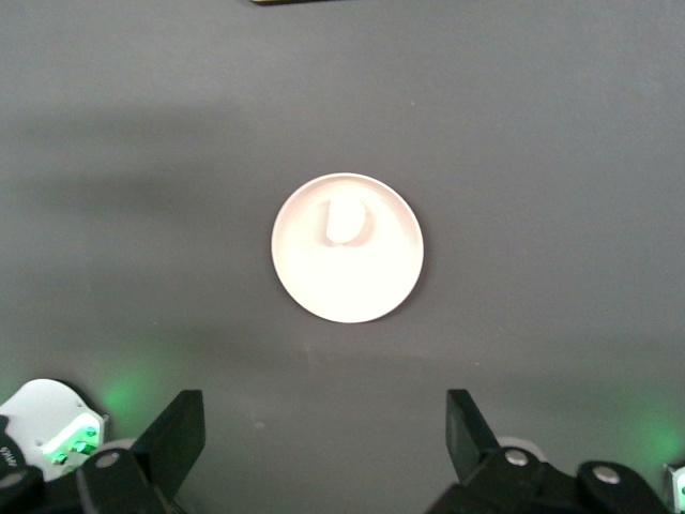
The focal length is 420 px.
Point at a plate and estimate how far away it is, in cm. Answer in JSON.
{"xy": [348, 278], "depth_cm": 55.8}
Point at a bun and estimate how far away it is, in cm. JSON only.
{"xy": [344, 221], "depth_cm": 50.6}
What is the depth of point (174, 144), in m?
0.56
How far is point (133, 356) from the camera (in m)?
0.64
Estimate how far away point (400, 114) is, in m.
0.51
